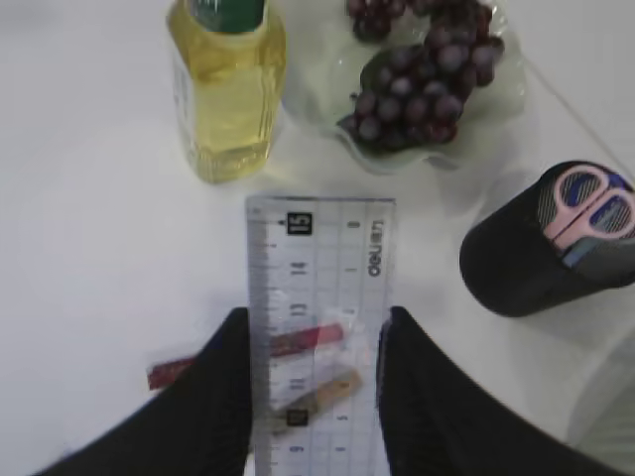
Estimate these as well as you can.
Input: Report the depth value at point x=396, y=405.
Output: 0.098 m
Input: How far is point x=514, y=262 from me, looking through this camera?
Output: 0.321 m
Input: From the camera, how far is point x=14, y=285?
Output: 0.324 m
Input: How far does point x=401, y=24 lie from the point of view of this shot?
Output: 0.426 m
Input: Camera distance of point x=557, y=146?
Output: 0.442 m
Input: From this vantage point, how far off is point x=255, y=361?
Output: 0.110 m
